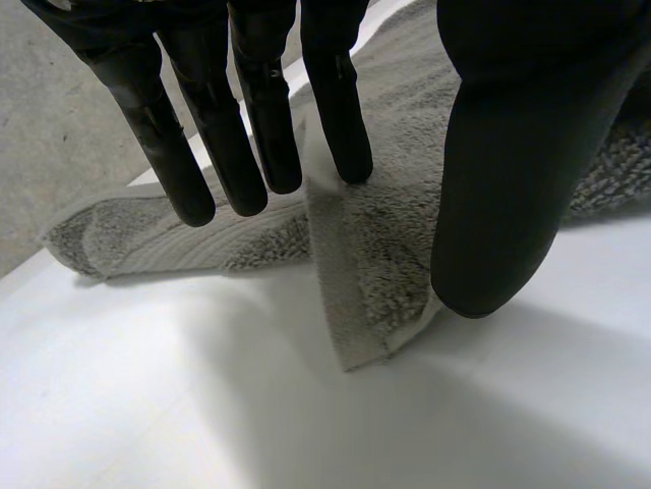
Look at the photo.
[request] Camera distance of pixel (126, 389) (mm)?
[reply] 187 millimeters.
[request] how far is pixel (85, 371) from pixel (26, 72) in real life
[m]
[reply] 0.506 meters.
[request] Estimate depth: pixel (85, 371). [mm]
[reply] 217 millimeters.
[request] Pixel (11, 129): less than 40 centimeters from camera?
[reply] No.
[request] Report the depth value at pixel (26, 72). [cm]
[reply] 52.6 centimeters.
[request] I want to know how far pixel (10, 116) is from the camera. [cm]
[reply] 52.5 centimeters.
